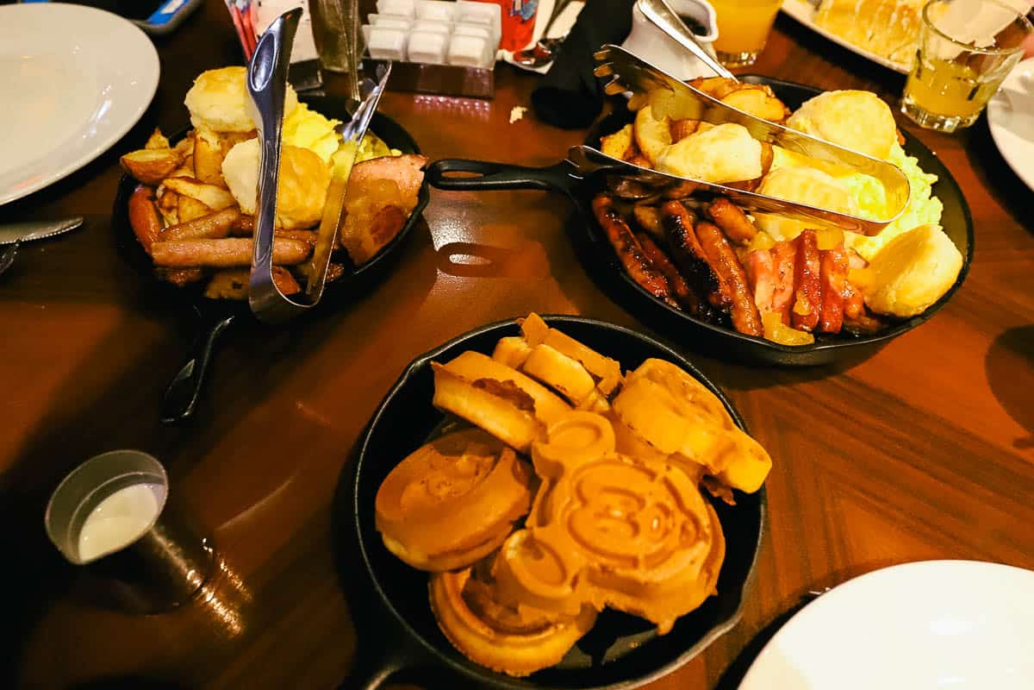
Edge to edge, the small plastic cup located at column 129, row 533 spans 53 mm.
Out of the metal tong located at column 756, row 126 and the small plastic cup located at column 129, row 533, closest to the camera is the small plastic cup.
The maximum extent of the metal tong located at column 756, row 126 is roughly 227 mm.
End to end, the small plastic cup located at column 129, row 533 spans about 80 mm.
